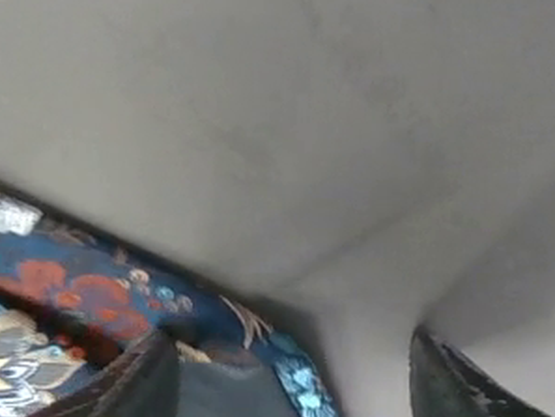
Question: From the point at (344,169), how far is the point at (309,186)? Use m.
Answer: Around 0.007 meters.

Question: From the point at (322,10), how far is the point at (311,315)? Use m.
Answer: Around 0.062 meters.

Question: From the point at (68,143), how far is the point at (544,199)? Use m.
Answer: Around 0.081 meters.

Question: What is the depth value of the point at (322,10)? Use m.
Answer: Around 0.107 meters.

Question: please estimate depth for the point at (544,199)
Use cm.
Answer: Around 12.3 centimeters.

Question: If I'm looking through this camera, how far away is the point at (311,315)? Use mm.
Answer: Around 144 millimeters.

